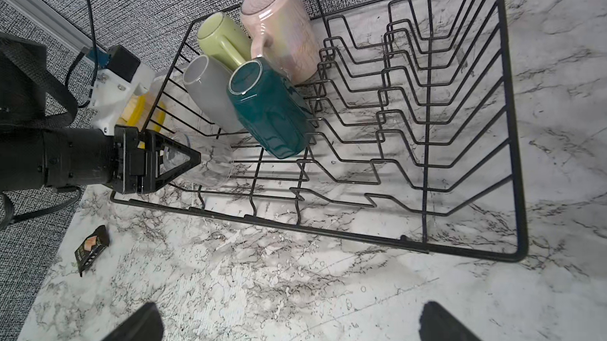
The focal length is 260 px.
Horizontally, the gripper falls on this side of the dark teal mug near (272, 110) in the photo: right
The pale pink mug near (274, 19) is offset from the dark teal mug near (272, 110), in the camera's directions, by 1 mm to the right, 114 mm up and 36 mm forward.
